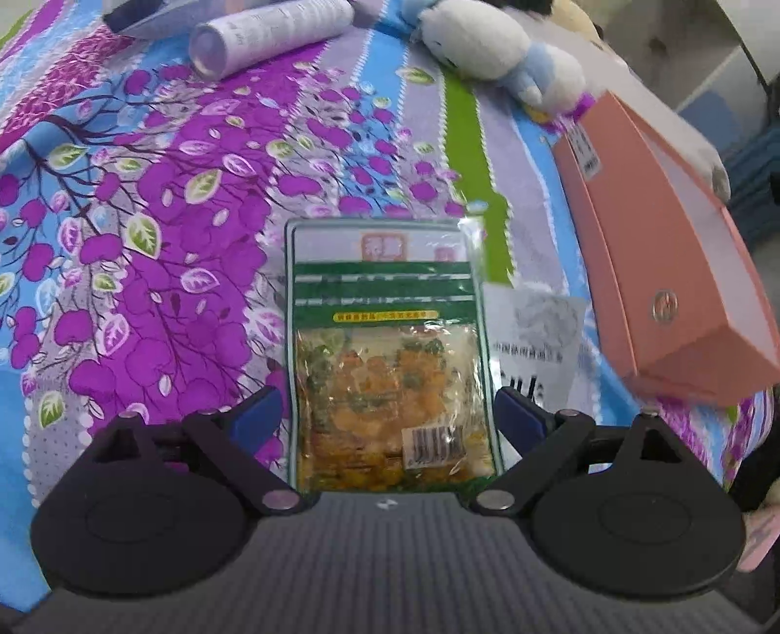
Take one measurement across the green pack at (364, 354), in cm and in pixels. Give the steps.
True size ≈ 9.2 cm
Opposite edges: (289, 358), (485, 350)
Apparent size = √((485 - 289)² + (358 - 350)²) = 196 px
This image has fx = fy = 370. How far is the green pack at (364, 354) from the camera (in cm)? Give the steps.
Depth = focal length × true size / apparent size = 370 × 9.2 / 196 = 17.4 cm
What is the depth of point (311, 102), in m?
0.273
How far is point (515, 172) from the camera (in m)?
0.333
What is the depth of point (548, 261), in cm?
28.7
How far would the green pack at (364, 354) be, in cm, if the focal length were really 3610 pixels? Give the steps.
Depth = focal length × true size / apparent size = 3610 × 9.2 / 196 = 169.4 cm
